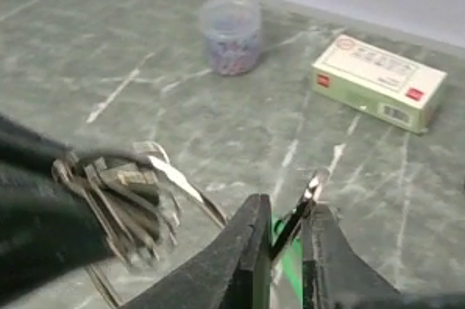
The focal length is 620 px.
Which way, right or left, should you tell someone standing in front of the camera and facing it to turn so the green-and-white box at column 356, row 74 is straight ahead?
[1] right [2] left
2
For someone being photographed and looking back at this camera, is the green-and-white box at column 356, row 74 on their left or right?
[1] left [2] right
1
